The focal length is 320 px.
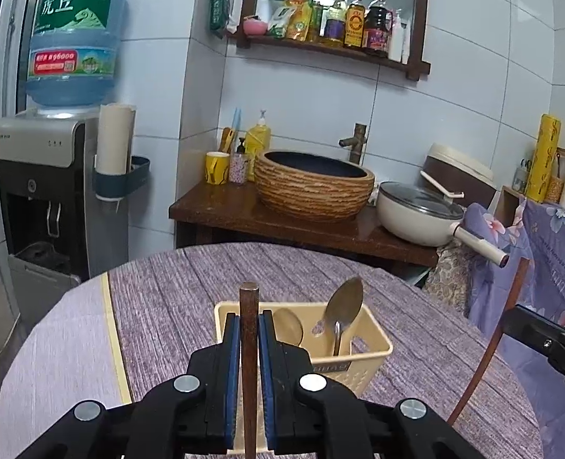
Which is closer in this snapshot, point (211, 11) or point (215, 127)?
point (211, 11)

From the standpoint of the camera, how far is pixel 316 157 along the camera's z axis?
45.35 inches

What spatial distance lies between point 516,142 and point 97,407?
1607mm

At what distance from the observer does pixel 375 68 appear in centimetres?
110.2

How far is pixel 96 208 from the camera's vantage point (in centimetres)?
74.1

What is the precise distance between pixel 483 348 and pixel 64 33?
1123 mm

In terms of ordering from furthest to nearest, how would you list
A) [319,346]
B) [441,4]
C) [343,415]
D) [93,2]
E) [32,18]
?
[441,4]
[32,18]
[93,2]
[319,346]
[343,415]

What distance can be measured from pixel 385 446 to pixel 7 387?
0.415 meters

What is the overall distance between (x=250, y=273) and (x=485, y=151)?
1182 mm

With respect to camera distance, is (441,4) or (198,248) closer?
(198,248)

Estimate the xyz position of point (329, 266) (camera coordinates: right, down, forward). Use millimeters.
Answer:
(103, 80, 693)

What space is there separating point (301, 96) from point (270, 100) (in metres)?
0.119

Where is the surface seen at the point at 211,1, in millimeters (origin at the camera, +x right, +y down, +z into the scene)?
(-195, -704, 795)

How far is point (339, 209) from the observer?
0.904 metres

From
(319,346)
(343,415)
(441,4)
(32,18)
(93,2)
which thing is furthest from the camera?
(441,4)

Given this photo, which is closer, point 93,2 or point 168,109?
point 93,2

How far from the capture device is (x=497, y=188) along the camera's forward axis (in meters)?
1.222

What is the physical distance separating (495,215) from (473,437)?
1.248 meters

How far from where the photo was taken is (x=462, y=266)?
0.859m

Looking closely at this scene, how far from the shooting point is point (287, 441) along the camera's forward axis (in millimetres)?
61

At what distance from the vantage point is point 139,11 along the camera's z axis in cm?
71.3

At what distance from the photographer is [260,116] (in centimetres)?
117.0

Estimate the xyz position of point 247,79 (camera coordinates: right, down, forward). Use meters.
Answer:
(-0.125, -0.583, 1.152)
